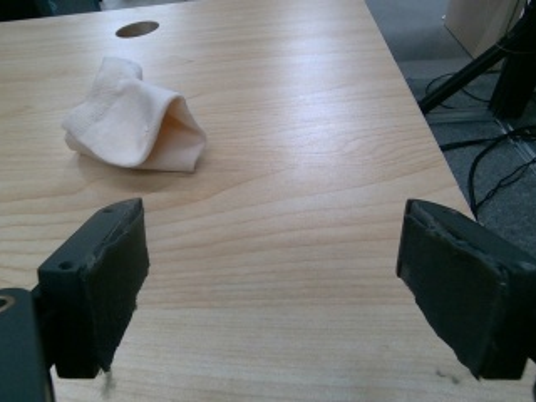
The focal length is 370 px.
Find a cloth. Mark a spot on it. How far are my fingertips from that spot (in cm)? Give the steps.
Where the fingertips would meet: pixel (272, 221), depth ≈ 11.2 cm
Cloth: pixel (133, 128), depth ≈ 21.0 cm
Forward = object depth - fingertip depth = 21.0 - 11.2 = 9.8 cm
Right of the fingertips ≈ -7.3 cm
Down from the fingertips ≈ -4.8 cm
Distance = √(forward² + right² + down²) = √(9.8² + (-7.3)² + (-4.8)²) = 13.1 cm
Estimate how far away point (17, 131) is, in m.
0.274
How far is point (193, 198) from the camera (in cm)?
19.7
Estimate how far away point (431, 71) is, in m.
1.582
